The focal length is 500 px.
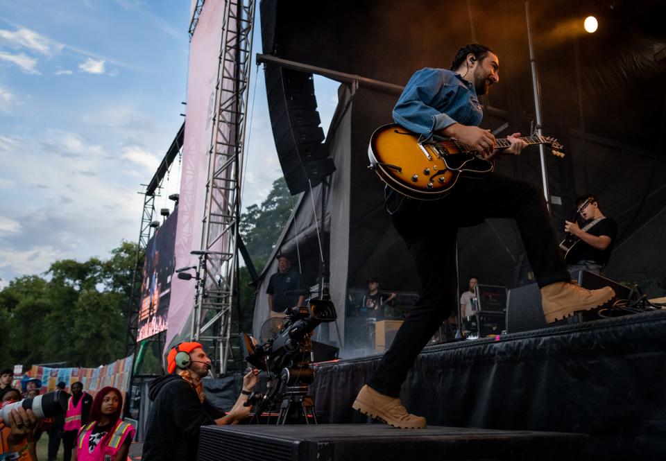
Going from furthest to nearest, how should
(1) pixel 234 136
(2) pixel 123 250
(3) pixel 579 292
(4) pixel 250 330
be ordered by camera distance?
1. (2) pixel 123 250
2. (4) pixel 250 330
3. (1) pixel 234 136
4. (3) pixel 579 292

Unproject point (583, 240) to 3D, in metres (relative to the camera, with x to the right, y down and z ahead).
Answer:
(1.96, 0.08, 3.93)

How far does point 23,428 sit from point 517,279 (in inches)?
245

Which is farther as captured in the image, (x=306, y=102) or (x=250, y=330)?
(x=250, y=330)

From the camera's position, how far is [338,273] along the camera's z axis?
824 cm

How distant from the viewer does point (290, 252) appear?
418 inches

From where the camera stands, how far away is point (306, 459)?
1.18 meters

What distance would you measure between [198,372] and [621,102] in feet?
30.2

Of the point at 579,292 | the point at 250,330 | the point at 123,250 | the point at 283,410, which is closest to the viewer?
the point at 579,292

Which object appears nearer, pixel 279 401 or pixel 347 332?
pixel 279 401

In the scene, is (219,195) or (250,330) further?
(250,330)

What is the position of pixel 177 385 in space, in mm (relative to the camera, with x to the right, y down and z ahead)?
(-893, 895, 2895)

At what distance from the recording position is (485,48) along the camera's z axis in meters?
2.30

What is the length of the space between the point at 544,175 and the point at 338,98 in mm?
3862

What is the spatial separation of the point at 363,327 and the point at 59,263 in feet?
118

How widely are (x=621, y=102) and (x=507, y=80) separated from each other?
236cm

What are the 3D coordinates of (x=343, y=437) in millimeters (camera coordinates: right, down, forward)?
(27, 520, 1265)

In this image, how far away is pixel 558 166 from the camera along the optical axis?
8.26 metres

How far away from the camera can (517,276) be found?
7215mm

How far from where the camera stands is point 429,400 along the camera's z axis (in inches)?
97.9

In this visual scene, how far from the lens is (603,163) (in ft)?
30.8

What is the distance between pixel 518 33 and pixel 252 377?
748cm

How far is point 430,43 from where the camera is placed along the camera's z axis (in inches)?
324
